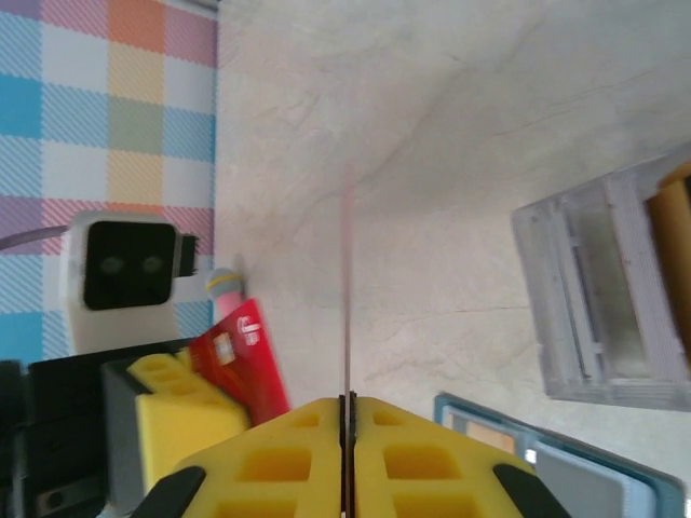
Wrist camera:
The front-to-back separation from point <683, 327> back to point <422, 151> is 18.9 centimeters.
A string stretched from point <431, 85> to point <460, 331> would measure 19.8 centimeters.
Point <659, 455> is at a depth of 22.0 centimeters.
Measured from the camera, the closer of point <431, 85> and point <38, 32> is point <431, 85>.
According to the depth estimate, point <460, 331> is 32.2 centimeters from the camera.
